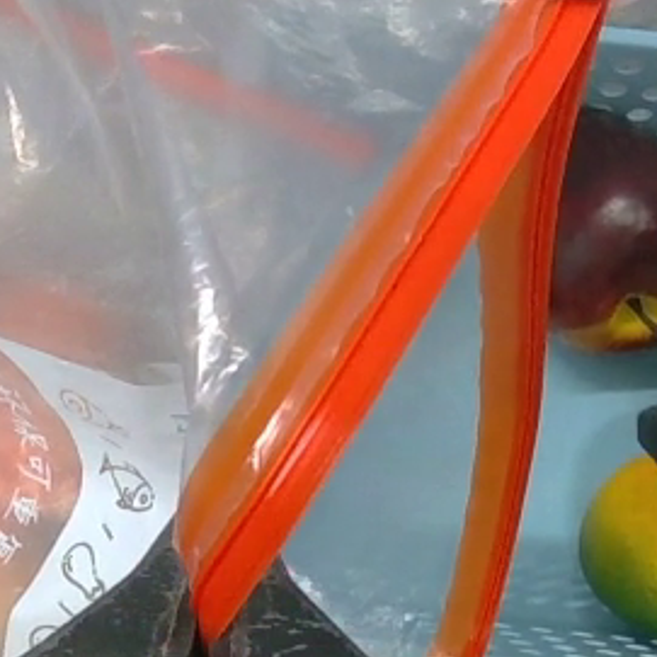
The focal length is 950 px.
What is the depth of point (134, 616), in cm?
10.5
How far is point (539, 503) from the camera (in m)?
0.372
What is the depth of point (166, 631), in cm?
9.7
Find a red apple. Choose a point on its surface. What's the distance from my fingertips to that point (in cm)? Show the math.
Where the fingertips would meet: at (272, 526), depth ≈ 14.9 cm
Red apple: at (641, 219), depth ≈ 31.5 cm
Ahead = object depth - fingertip depth = 31.5 - 14.9 = 16.6 cm
Right of the fingertips ≈ 12.5 cm
Down from the fingertips ≈ -8.1 cm
Straight-line distance = √(ahead² + right² + down²) = √(16.6² + 12.5² + (-8.1)²) = 22.3 cm
